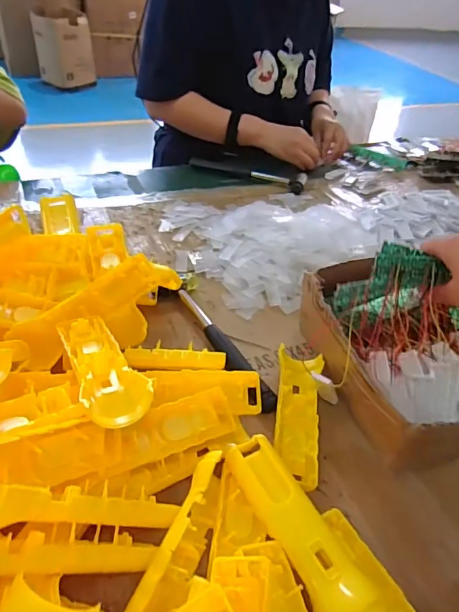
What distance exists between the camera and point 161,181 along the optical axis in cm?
90.3

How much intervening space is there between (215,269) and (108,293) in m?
0.203

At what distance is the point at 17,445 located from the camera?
1.083 ft

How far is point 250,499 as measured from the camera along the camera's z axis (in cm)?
39.3

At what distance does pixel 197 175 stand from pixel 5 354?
636 mm

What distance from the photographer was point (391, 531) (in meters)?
0.404

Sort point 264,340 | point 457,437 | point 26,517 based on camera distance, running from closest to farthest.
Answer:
point 26,517
point 457,437
point 264,340

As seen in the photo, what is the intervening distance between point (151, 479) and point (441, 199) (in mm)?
710

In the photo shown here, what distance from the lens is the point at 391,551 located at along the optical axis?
393 millimetres

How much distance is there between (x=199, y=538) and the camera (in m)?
0.381

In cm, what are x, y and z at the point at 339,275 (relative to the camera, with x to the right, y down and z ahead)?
(13.1, -3.6, 55.0)

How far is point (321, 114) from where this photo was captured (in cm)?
109.2

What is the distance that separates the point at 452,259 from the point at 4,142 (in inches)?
39.06

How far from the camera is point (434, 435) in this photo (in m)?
0.394

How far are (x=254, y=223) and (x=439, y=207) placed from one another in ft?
1.148

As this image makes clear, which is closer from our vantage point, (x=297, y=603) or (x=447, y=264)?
(x=297, y=603)

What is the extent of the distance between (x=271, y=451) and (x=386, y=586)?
0.430ft

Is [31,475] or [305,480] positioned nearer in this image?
[31,475]

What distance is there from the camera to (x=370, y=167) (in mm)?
1028

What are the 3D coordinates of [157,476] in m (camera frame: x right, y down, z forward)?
(-0.061, 0.148, 0.419)

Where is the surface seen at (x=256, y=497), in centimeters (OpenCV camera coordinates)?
(2.3, 15.7, 39.0)

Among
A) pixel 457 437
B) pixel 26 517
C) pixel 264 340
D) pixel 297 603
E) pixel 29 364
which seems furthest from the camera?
pixel 264 340

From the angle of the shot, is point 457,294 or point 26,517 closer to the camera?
point 26,517
